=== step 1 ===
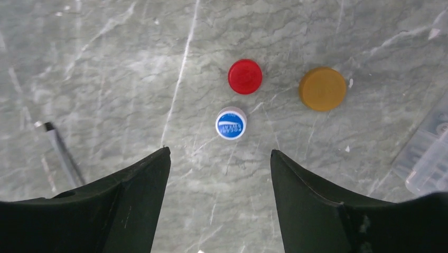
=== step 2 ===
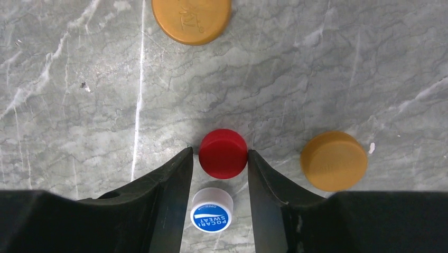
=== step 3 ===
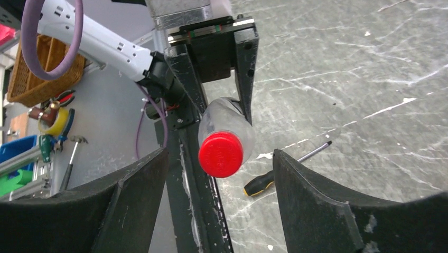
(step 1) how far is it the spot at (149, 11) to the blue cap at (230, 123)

127 millimetres

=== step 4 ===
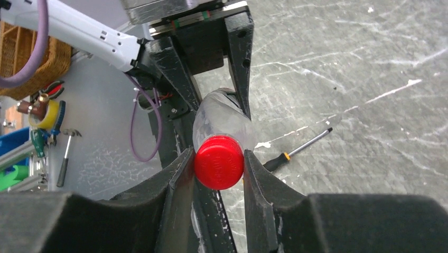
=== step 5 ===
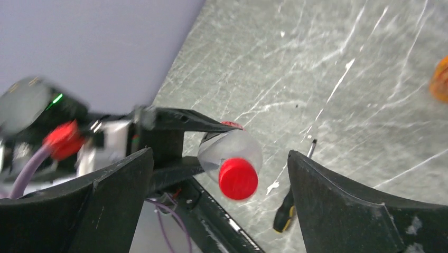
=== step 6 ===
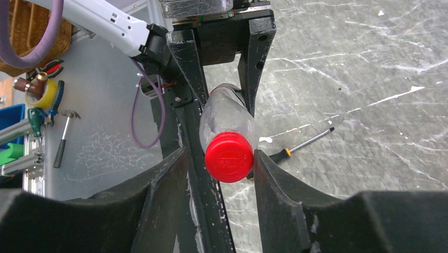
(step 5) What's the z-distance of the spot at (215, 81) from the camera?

643 millimetres

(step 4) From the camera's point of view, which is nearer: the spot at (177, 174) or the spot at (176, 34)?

the spot at (177, 174)

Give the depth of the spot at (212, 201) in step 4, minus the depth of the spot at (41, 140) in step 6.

-199 millimetres

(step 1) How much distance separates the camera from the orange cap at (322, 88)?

205 millimetres

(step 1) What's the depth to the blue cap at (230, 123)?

218 millimetres

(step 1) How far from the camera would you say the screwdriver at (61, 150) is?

257 millimetres

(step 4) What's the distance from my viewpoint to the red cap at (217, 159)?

137 millimetres

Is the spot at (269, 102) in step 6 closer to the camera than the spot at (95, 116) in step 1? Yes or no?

no

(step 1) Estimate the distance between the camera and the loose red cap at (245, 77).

207 millimetres

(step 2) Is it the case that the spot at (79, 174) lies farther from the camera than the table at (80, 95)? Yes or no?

yes

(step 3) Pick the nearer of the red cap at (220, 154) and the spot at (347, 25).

the red cap at (220, 154)

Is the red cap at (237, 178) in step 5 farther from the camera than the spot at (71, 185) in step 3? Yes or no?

no

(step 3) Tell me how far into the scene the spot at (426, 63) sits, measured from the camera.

450 millimetres

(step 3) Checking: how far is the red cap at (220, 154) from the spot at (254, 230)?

350 millimetres

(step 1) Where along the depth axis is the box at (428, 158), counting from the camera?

195 millimetres

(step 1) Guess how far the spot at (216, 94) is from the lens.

225 millimetres

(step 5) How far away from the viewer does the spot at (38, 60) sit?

535 millimetres

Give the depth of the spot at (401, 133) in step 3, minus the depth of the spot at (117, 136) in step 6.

-179 millimetres

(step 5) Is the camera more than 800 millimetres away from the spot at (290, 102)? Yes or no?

no

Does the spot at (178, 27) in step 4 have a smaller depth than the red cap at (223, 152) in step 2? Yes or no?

no

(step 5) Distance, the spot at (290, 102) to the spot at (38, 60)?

596 millimetres

